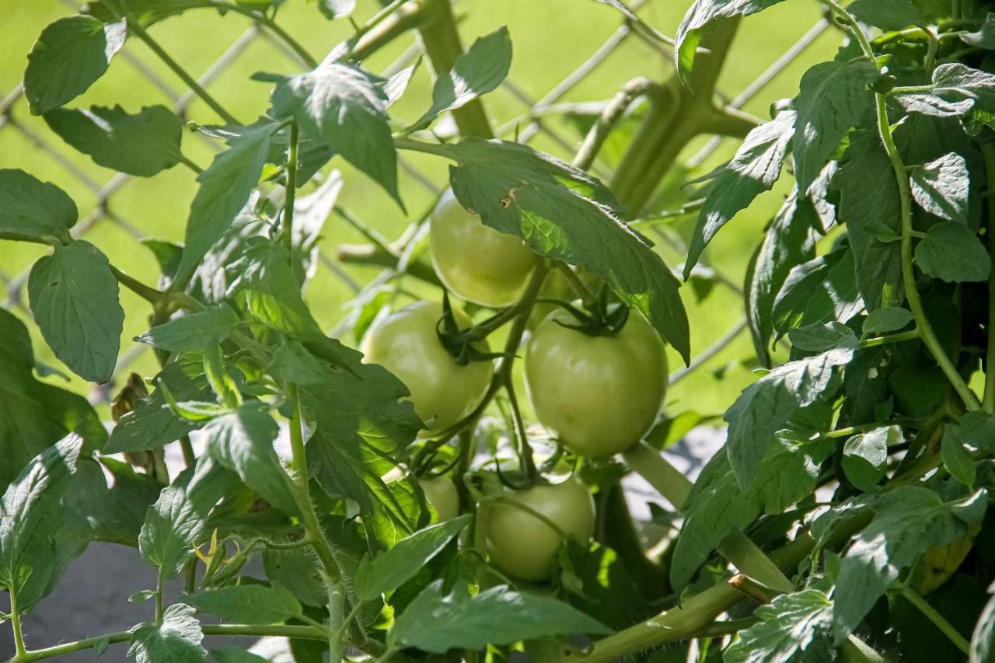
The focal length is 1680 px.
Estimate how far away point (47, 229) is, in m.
0.65
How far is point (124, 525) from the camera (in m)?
0.70
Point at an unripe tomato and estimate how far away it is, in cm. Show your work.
Position in the image: (596, 383)
Endpoints: (525, 355), (659, 408)
Apparent span = √((659 − 525)² + (408 − 355)²) = 144 px
Physical span ≈ 6.4 cm
Distance = focal length × physical span ÷ apparent span = 1680 × 6.4 ÷ 144 = 74.7 cm
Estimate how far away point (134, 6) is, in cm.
72.7
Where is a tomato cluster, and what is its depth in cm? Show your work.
Position in the image: (556, 375)
Endpoints: (440, 201), (589, 535)
Apparent span = √((589 − 440)² + (535 − 201)²) = 366 px
Physical span ≈ 16.6 cm
Distance = focal length × physical span ÷ apparent span = 1680 × 16.6 ÷ 366 = 76.2 cm
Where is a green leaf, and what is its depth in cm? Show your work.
Position in the image: (567, 224)
Endpoints: (458, 144), (686, 315)
Apparent span = √((686 − 458)² + (315 − 144)²) = 285 px
Physical span ≈ 10.7 cm
Distance = focal length × physical span ÷ apparent span = 1680 × 10.7 ÷ 285 = 63.1 cm
